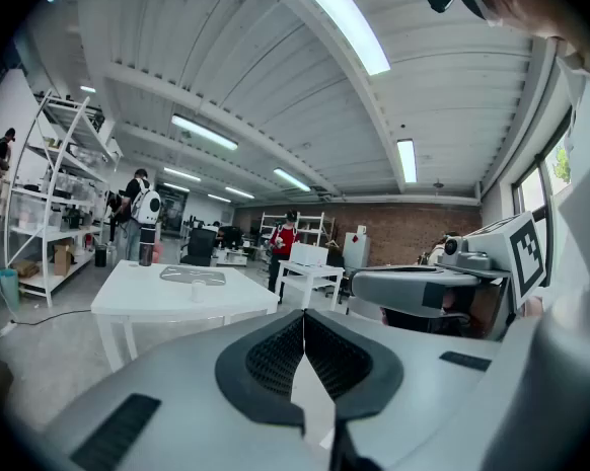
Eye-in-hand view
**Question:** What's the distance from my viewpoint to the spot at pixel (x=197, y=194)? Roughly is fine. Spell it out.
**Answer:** Five hundred eighty-three centimetres.

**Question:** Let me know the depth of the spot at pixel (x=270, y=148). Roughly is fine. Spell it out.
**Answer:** Two hundred seventy-five centimetres.

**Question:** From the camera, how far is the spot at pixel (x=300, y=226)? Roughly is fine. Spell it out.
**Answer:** Five hundred thirty-five centimetres.

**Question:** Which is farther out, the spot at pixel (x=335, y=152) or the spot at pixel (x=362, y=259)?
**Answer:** The spot at pixel (x=362, y=259).

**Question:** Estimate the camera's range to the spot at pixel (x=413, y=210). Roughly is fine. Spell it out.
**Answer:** Three hundred twenty-six centimetres.

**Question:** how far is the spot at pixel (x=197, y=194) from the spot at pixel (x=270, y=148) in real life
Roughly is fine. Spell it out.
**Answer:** Four hundred seventy-seven centimetres.

